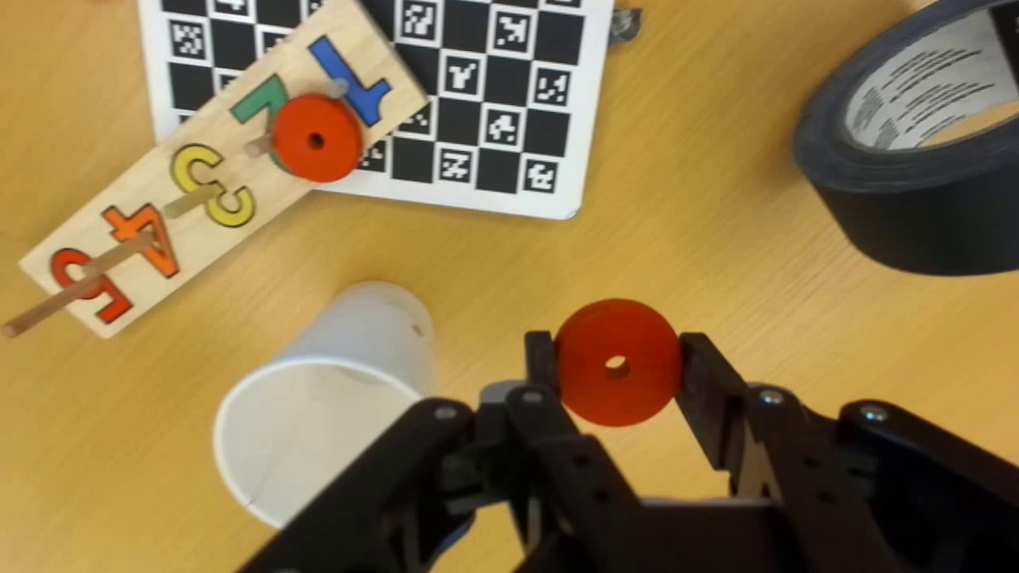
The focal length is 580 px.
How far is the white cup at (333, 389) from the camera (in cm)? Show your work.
Physical span ≈ 12.2 cm
Opposite edges: (227, 484), (426, 307)
Apparent span = √((426 - 227)² + (484 - 307)²) = 266 px
Depth = focal length · physical span / apparent span = 580 · 12.2 / 266 = 26.6 cm
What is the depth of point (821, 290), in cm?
32.6
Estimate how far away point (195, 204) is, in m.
0.256
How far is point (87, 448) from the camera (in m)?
0.346
